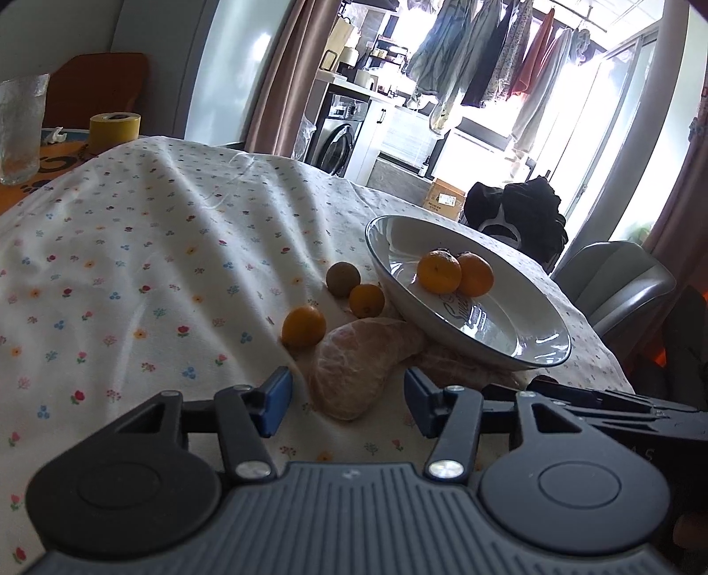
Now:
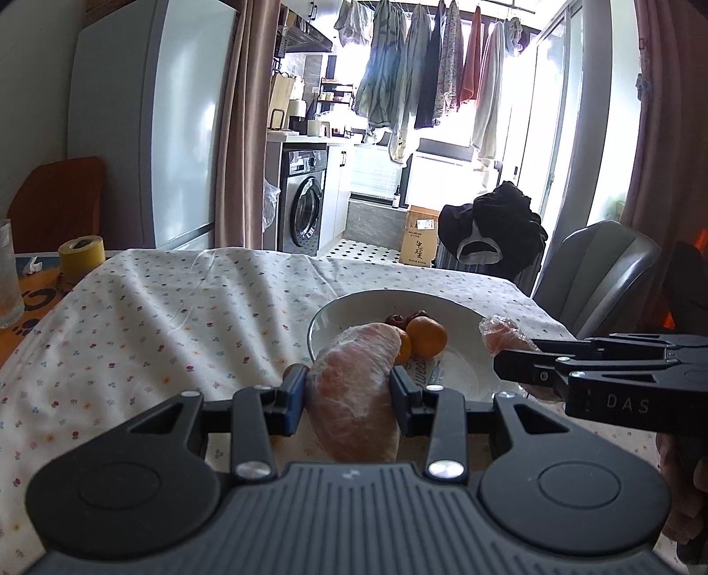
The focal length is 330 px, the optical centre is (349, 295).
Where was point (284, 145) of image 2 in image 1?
[330, 86]
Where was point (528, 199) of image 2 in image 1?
[558, 199]
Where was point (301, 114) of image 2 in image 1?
[351, 63]
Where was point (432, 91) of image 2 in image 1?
[488, 74]
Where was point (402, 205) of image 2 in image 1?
[427, 175]
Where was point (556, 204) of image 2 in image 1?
[582, 213]
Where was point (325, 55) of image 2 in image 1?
[388, 14]
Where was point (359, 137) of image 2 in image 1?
[401, 100]
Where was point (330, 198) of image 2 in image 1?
[360, 151]
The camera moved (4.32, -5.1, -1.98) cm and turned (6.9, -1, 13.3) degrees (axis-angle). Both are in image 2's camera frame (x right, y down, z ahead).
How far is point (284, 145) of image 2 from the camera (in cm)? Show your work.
In image 1: (330, 86)
Lens distortion: too large to triangulate
Estimated depth ≈ 151.9 cm
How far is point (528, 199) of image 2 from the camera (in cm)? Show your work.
In image 1: (558, 199)
Lens distortion: too large to triangulate
Estimated depth ≈ 112.3 cm
